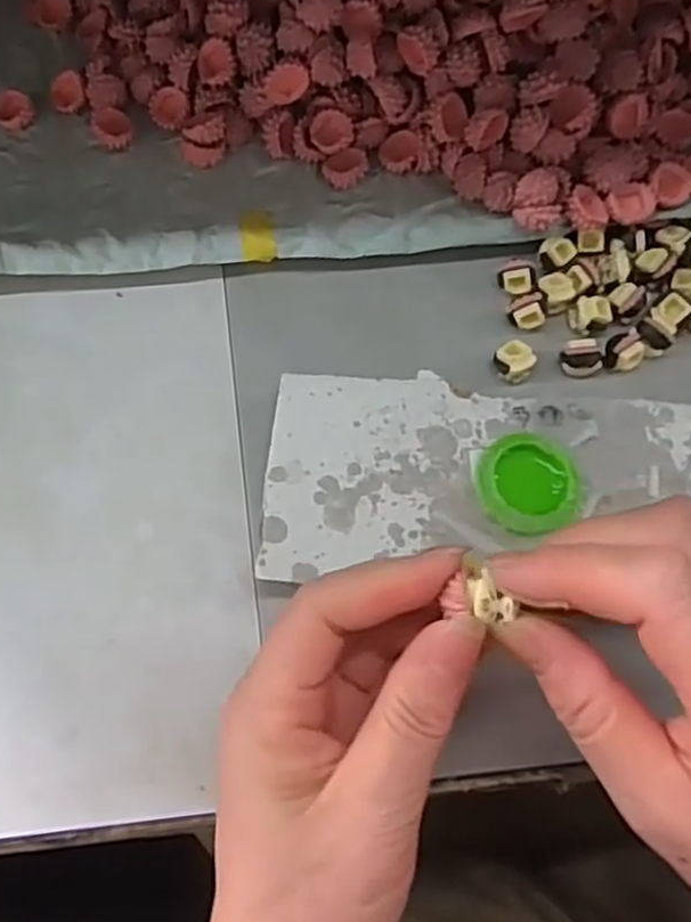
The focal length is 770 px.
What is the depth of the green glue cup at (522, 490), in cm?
29.3
